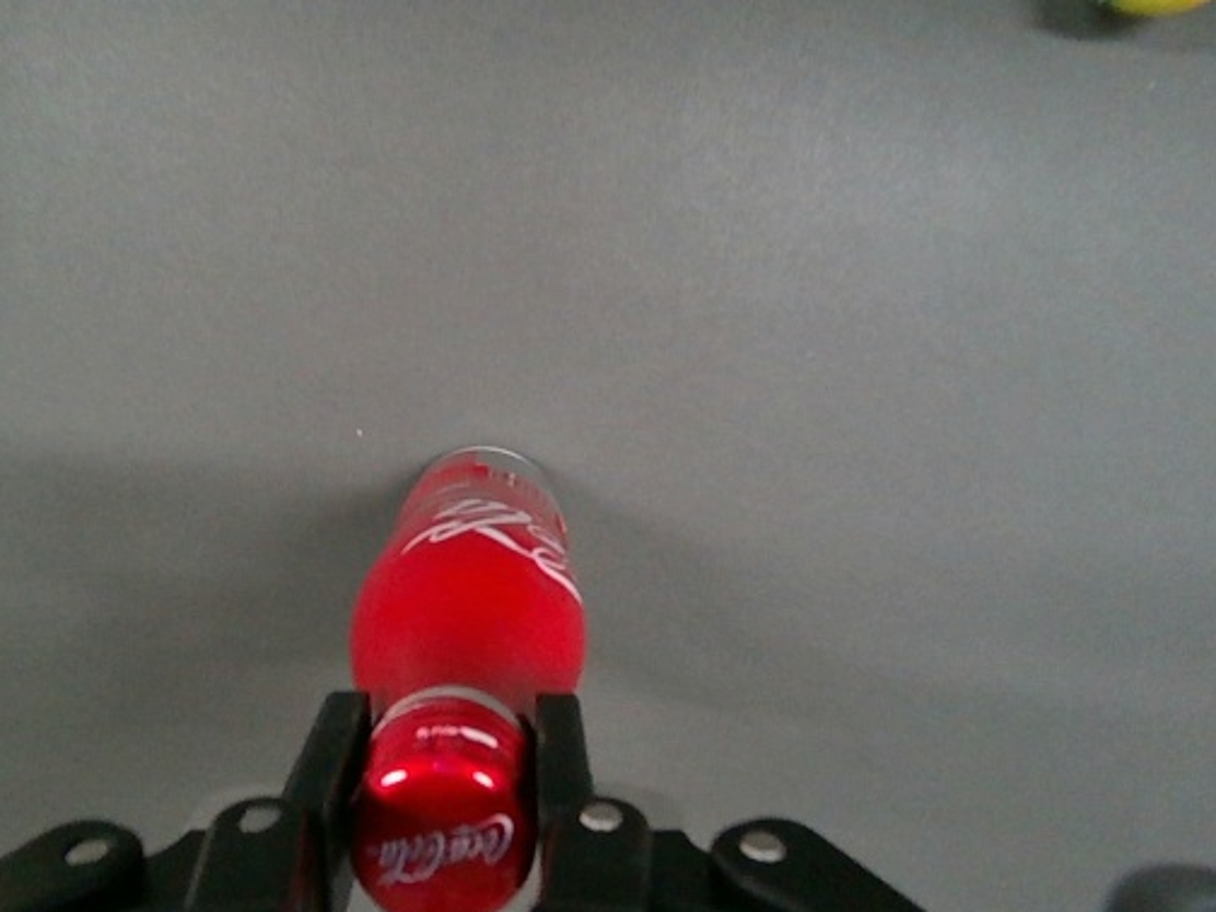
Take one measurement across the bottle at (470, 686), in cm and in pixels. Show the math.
Physical span ≈ 4.1 cm
Opposite edges: (358, 686), (573, 686)
Apparent span = 573 - 358 = 215 px
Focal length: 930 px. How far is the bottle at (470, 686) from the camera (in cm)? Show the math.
Depth = focal length · physical span / apparent span = 930 · 4.1 / 215 = 17.7 cm
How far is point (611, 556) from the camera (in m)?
0.318
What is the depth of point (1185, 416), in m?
0.318
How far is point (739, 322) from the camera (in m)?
0.309
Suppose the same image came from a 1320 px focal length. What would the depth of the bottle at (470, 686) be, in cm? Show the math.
Depth = focal length · physical span / apparent span = 1320 · 4.1 / 215 = 25.2 cm
